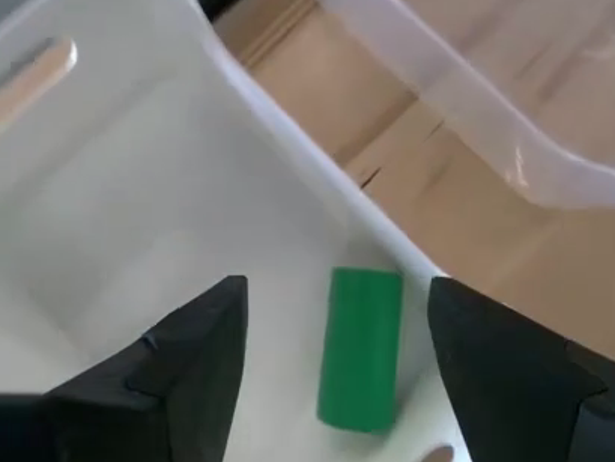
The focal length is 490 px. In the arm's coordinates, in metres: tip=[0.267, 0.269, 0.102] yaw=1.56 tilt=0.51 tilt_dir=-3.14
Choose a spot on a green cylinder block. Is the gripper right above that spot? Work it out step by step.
Green cylinder block: pixel (360, 348)
Where the gripper would land: (330, 300)
Error right in the picture ≈ 0.011 m
Error up in the picture ≈ -0.019 m
Picture right, in the arm's axes = (cos(yaw), sin(yaw)) = (cos(1.56), sin(1.56)) = (0.011, 1.000)
Picture up, in the arm's axes = (-sin(yaw), cos(yaw)) = (-1.000, 0.011)
Move = error right × picture right + error up × picture up = 0.011 × (0.011, 1.000) + (-0.019) × (-1.000, 0.011) = (0.019, 0.011) m
Target = tip + move = (0.267, 0.269) + (0.019, 0.011) = (0.286, 0.280) m
Length of the move = √(0.019² + 0.011²) = 0.022 m
Lined up (within 0.02 m)? 0.022 ≥ 0.02, so no
